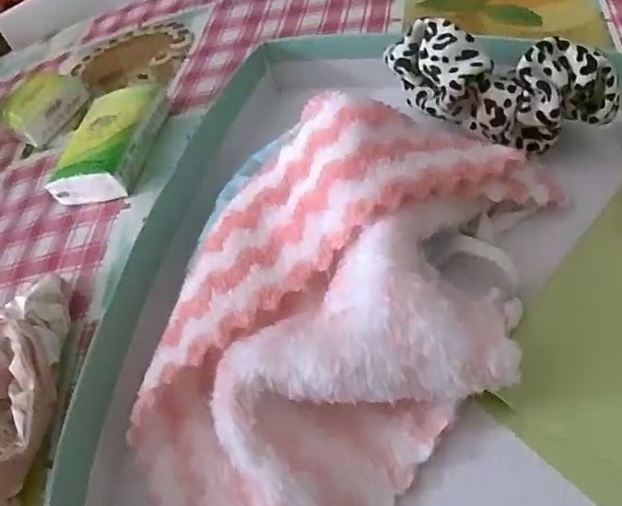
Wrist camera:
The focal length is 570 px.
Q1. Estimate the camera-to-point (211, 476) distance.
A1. about 6.8 in

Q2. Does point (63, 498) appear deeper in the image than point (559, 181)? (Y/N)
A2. N

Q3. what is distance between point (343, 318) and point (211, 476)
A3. about 2.8 in

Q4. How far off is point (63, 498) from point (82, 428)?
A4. about 0.9 in

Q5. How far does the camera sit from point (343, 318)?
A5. about 5.7 in

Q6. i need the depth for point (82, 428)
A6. about 6.8 in

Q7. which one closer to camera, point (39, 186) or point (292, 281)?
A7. point (292, 281)

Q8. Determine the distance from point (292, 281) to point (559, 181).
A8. about 4.5 in

